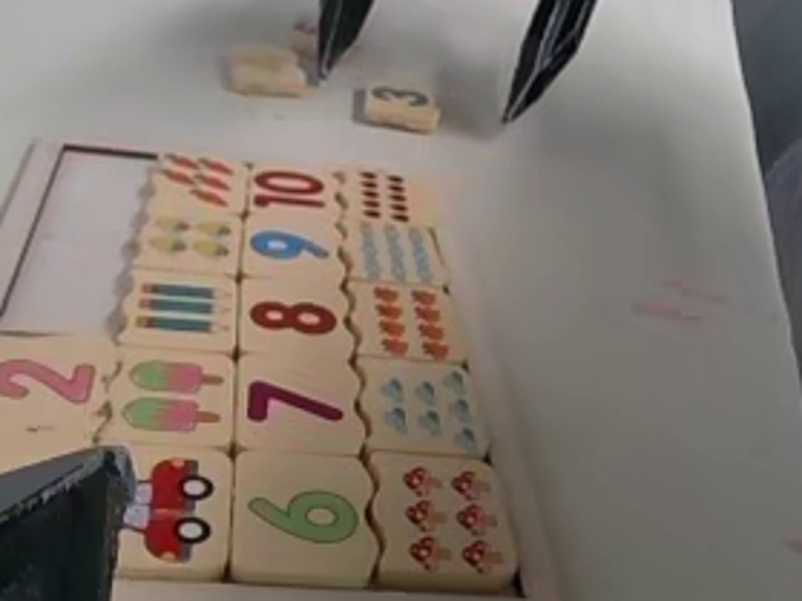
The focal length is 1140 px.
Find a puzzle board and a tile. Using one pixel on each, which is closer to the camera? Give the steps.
Puzzle board: at (263, 326), depth ≈ 27.5 cm
Tile: at (300, 504), depth ≈ 22.4 cm
Depths: 22.4 < 27.5
Answer: tile
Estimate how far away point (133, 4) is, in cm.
46.2
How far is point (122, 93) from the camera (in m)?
0.385
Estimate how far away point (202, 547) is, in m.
0.209
